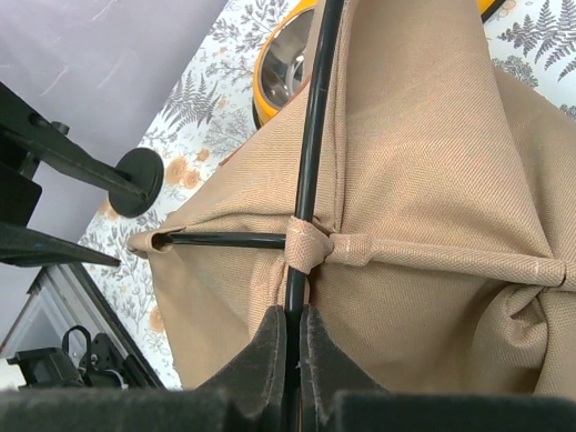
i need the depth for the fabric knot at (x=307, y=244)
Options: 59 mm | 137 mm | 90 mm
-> 137 mm
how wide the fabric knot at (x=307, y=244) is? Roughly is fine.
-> 15 mm
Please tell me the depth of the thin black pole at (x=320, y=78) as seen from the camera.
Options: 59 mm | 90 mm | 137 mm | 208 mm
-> 137 mm
